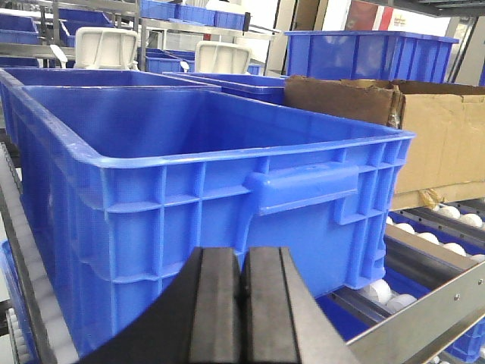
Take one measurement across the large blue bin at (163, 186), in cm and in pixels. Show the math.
Physical size: about 46.2 cm
Edge pixels: (26, 215), (412, 134)
Size in pixels = sqrt((412 - 26)^2 + (215 - 134)^2) = 394 px
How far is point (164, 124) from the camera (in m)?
0.64
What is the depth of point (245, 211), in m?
0.27
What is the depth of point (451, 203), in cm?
69.1
